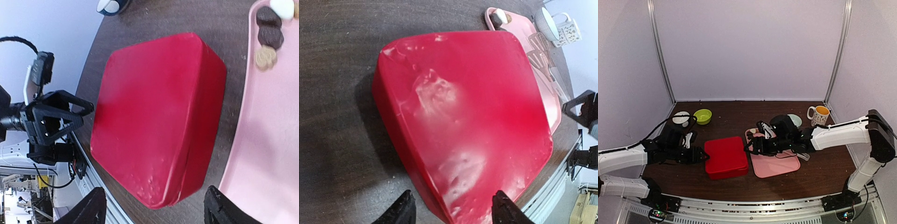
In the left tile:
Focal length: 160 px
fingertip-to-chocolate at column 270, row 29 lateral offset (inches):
right: 5.0
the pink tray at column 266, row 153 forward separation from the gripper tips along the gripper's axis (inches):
1.5
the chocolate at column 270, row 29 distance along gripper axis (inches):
3.4
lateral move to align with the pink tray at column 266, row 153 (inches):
right: 4.6
